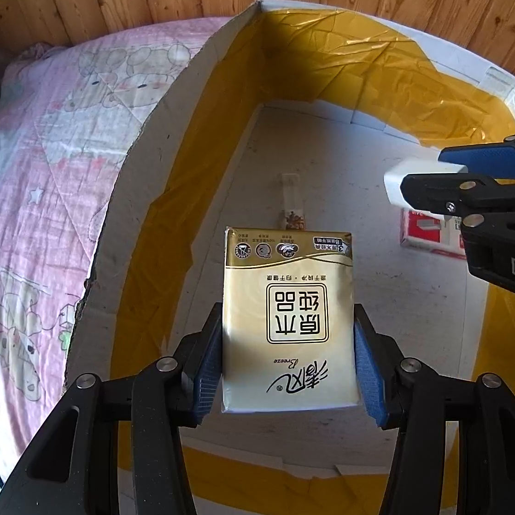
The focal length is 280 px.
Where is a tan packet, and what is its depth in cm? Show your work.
Location: (289, 288)
Edge pixels: (223, 319), (353, 319)
Size in pixels = 353 - 223 = 130 px
True size ≈ 4.9 cm
Depth = focal length · true size / size in pixels = 280 · 4.9 / 130 = 10.6 cm
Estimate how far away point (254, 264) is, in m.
0.107
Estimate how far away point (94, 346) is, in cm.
8.5
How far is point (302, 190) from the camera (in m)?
0.231
